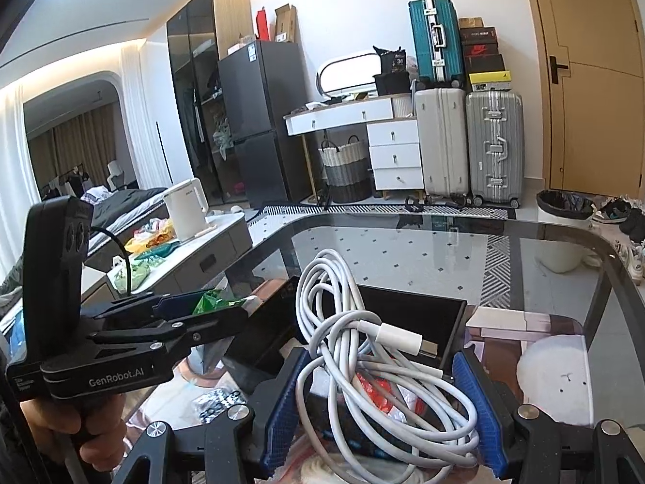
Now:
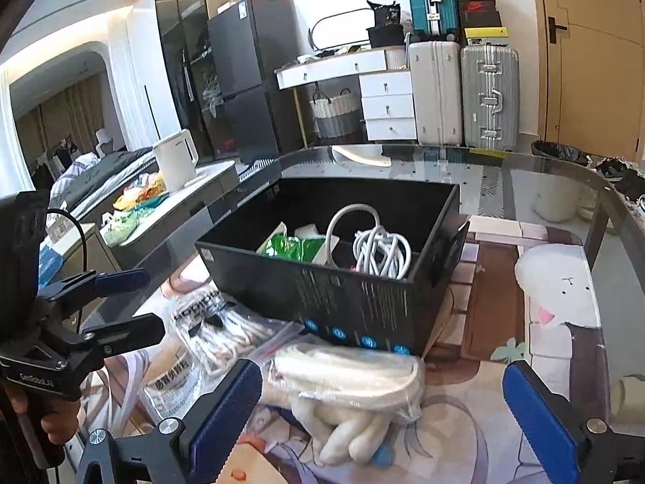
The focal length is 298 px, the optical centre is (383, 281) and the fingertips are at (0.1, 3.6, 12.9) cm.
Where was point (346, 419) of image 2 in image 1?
out of view
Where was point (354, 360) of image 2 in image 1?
[368, 480]
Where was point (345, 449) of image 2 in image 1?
out of view
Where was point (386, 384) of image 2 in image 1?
out of view
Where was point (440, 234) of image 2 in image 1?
[451, 352]
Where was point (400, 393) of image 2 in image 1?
out of view
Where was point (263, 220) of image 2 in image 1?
[278, 324]
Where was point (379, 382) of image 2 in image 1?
out of view
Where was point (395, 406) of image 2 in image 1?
out of view
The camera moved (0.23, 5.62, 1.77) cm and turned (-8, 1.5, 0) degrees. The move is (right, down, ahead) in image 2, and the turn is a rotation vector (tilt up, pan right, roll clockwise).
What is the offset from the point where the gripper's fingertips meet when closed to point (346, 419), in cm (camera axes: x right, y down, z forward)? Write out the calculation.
Match in image 1: out of view, so can't triangulate
Depth ≈ 12.9 cm
Right of the camera ≈ -1.7 cm
Down from the camera ≈ 6.5 cm
From the fingertips = (right, down, depth) − fingertips = (-1.7, 6.5, 12.9) − (0.1, 3.6, 12.9) = (-1.8, 2.9, 0.0) cm
Is that point where the fingertips would close? no
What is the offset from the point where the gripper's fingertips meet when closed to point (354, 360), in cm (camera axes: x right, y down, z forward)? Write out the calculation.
Match in image 1: (368, 480)
Lens distortion: too large to triangulate
Depth ≈ 14.6 cm
Right of the camera ≈ -1.5 cm
Down from the camera ≈ 4.0 cm
From the fingertips = (right, down, depth) − fingertips = (-1.5, 4.0, 14.6) − (0.1, 3.6, 12.9) = (-1.6, 0.4, 1.7) cm
Is that point where the fingertips would close? no
